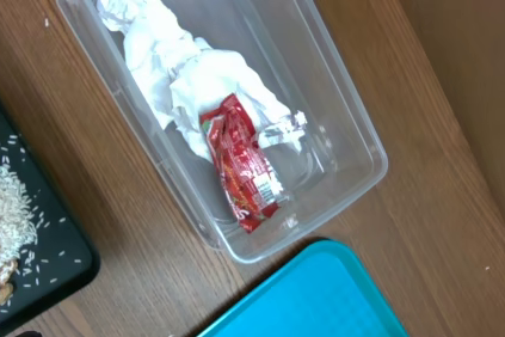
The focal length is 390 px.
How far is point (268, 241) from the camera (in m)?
0.345
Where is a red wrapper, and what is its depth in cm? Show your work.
Position in the image: (252, 187)
Endpoints: (216, 109), (266, 218)
Span in pixels = √((266 - 216)² + (218 - 109)²) = 120 px
Actual span ≈ 12.3 cm
Depth = focal length · actual span / span in pixels = 390 · 12.3 / 120 = 40.0 cm
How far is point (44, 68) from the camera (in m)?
0.384
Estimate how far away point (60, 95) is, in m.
0.388
